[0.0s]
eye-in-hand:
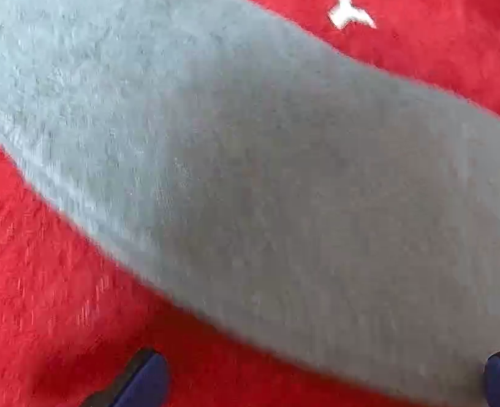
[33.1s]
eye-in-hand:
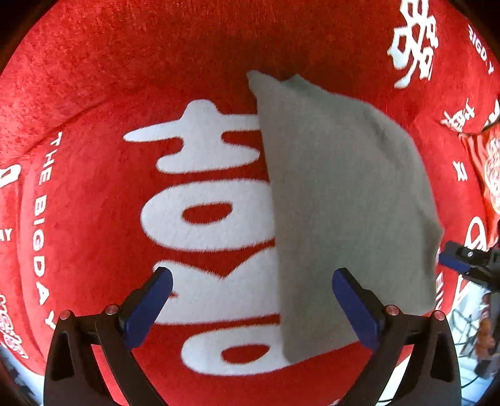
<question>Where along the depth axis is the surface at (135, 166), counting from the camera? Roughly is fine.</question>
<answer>20 centimeters</answer>
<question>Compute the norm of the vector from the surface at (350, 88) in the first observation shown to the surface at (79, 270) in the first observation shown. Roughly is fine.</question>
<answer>11 centimeters</answer>
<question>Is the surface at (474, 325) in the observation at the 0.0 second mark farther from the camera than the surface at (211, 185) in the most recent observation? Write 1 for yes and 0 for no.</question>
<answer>0</answer>
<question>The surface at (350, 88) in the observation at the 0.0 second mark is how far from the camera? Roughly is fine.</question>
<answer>13 centimeters</answer>
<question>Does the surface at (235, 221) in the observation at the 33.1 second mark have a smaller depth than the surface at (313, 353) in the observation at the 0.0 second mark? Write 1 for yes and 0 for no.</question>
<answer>0</answer>
